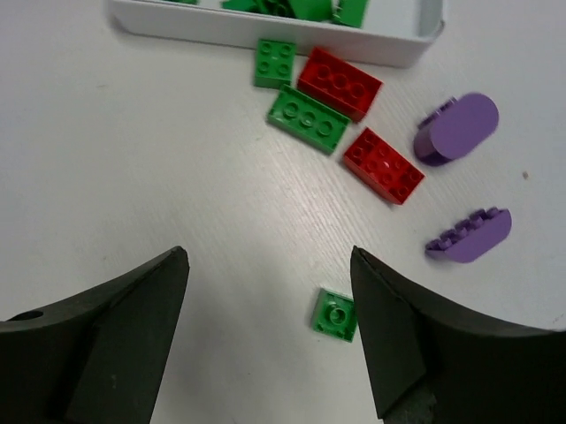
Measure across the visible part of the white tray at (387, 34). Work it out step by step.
Physical size ≈ 24.5 cm
Opposite edges: (139, 33), (439, 33)
Size in the image = 439 - 139 = 300 px
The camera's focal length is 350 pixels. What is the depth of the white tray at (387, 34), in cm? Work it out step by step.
Depth = focal length · physical size / size in the image = 350 · 24.5 / 300 = 28.6 cm
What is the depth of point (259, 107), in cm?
29.6
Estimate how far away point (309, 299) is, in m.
0.286
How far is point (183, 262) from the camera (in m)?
0.147
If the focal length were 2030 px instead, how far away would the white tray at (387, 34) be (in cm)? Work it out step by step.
Depth = focal length · physical size / size in the image = 2030 · 24.5 / 300 = 165.8 cm
